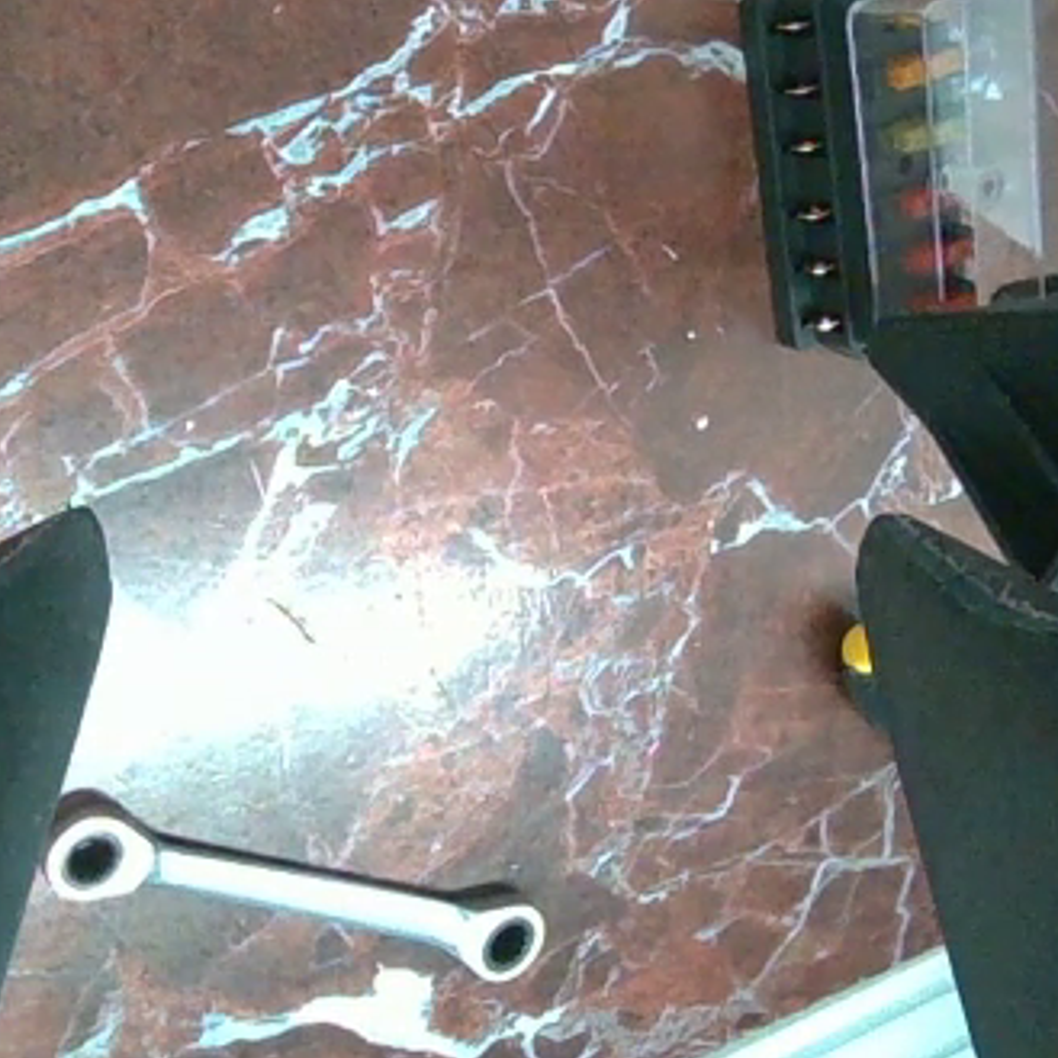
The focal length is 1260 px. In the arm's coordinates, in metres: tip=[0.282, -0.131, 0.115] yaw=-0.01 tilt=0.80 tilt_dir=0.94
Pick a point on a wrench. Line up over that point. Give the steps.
Wrench: pixel (297, 876)
Going straight down, the gripper lands at: (138, 332)
Offset right in the picture ≈ 0.026 m
Offset up in the picture ≈ -0.132 m
Picture right, in the arm's axes = (cos(yaw), sin(yaw)) = (cos(-0.01), sin(-0.01)) = (1.000, -0.010)
Picture up, in the arm's axes = (-sin(yaw), cos(yaw)) = (0.010, 1.000)
Move = offset right * picture right + offset up * picture up = 0.026 * (1.000, -0.010) + (-0.132) * (0.010, 1.000) = (0.025, -0.132) m
Target = tip + move = (0.282, -0.131) + (0.025, -0.132) = (0.307, -0.263) m
Distance to move = sqrt(0.025^2 + (-0.132)^2) = 0.134 m
Already lined up (within 0.02 m)? 0.134 >= 0.02, so no
